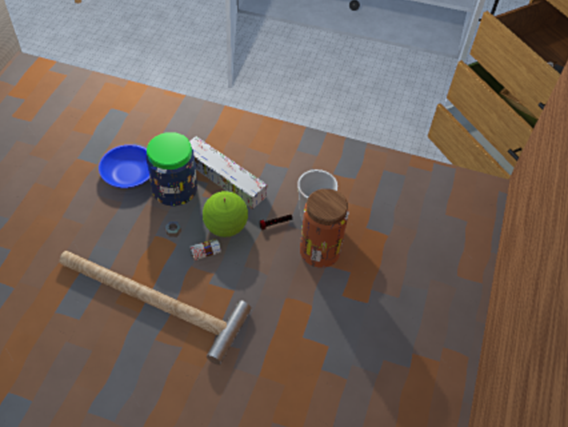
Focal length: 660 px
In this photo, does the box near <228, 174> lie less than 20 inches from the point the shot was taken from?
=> no
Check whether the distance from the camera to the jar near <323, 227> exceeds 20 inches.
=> yes
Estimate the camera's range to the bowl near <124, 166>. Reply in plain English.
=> It's about 51.1 inches away.
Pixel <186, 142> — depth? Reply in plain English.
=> It's about 46.8 inches away.
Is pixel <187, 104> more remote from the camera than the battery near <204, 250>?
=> yes
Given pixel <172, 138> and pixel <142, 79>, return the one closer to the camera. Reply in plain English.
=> I'd say pixel <172, 138>.
